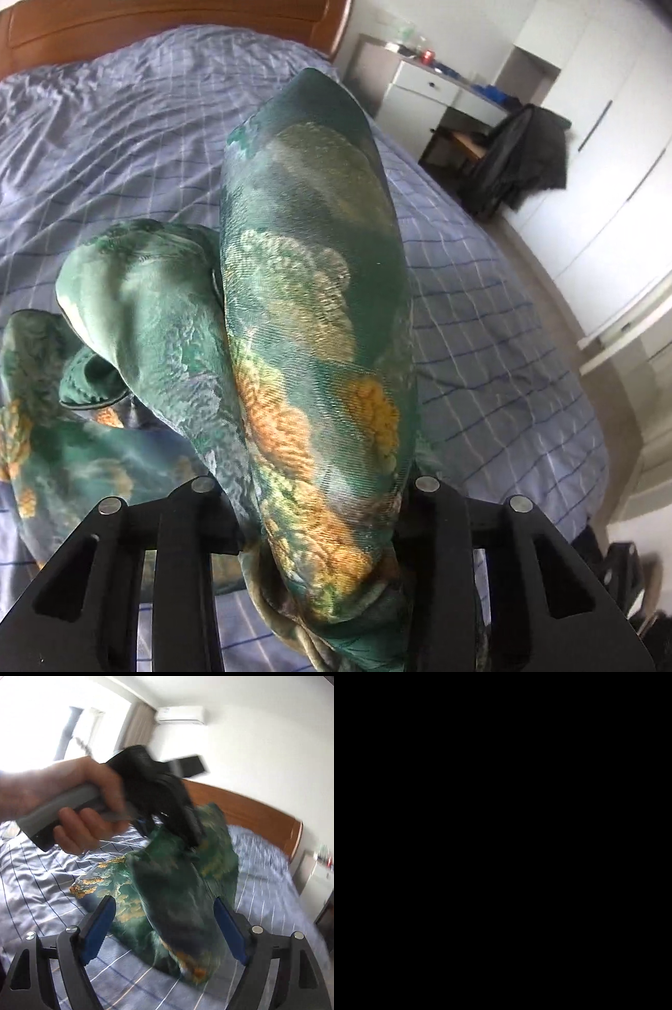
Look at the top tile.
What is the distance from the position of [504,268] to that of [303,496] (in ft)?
2.032

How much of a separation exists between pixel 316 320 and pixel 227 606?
0.781ft

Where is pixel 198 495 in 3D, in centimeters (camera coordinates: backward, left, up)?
(-7.2, 3.6, -4.3)

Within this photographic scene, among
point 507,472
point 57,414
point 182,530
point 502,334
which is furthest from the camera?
point 502,334

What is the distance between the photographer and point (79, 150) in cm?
40.3

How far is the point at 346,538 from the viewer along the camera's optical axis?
60 millimetres

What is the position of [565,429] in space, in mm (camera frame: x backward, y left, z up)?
(-402, -372, -146)

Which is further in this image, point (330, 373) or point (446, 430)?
point (446, 430)

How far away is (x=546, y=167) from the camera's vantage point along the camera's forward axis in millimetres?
1378

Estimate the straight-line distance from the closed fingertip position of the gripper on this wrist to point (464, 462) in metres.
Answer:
0.244

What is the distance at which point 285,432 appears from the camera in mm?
64

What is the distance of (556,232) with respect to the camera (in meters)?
1.633

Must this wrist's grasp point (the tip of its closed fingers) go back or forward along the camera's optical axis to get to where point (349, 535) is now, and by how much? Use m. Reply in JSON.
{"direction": "back", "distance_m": 0.069}

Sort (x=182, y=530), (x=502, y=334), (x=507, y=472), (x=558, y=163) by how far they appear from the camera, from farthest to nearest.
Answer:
(x=558, y=163) → (x=502, y=334) → (x=507, y=472) → (x=182, y=530)

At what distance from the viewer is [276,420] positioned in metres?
0.065

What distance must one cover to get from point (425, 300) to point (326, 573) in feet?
1.257

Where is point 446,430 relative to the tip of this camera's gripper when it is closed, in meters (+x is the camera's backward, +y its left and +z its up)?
(-0.183, -0.127, -0.061)

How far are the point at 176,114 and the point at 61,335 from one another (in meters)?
0.689

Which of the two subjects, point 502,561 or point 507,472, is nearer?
point 502,561

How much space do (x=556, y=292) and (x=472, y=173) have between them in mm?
937

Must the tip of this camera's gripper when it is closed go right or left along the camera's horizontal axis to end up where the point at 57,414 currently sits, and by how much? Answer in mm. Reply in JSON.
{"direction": "left", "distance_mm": 204}

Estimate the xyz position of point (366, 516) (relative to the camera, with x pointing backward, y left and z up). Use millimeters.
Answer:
(-61, -7, -39)

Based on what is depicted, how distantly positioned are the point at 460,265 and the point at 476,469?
34.3 cm

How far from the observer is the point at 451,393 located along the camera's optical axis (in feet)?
1.113

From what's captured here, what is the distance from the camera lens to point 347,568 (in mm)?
59

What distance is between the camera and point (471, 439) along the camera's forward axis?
319 millimetres
